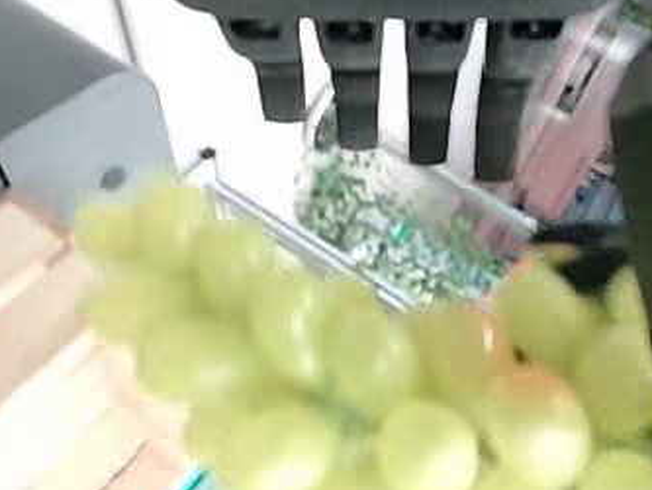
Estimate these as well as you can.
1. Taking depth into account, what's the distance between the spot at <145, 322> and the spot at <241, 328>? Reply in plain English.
The distance from the spot at <145, 322> to the spot at <241, 328> is 0.8 inches.
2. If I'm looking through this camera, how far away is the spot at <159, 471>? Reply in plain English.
Looking through the camera, the spot at <159, 471> is about 28.4 inches away.
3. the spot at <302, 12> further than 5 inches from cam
no
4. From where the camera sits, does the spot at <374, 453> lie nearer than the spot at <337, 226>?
yes
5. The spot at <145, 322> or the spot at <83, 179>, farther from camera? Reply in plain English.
Between the spot at <145, 322> and the spot at <83, 179>, the object deeper in the scene is the spot at <83, 179>.
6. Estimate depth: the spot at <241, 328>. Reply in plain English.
The spot at <241, 328> is at a depth of 4.9 inches.
